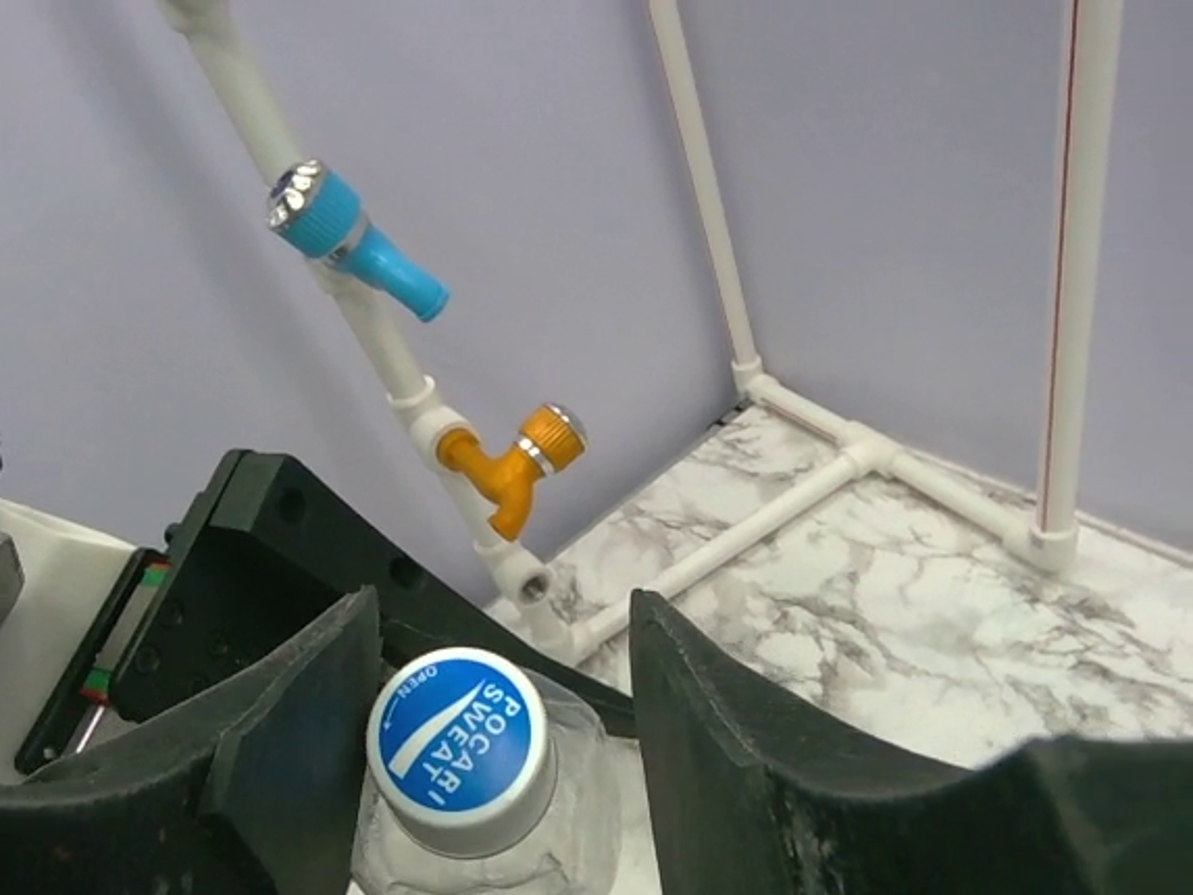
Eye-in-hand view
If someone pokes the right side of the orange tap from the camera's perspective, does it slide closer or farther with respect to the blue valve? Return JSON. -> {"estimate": "closer"}
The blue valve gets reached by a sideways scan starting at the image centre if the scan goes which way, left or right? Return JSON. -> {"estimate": "left"}
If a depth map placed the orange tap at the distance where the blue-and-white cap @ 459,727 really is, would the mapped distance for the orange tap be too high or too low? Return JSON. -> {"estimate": "too low"}
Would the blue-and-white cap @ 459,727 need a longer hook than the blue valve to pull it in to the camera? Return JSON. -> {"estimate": "no"}
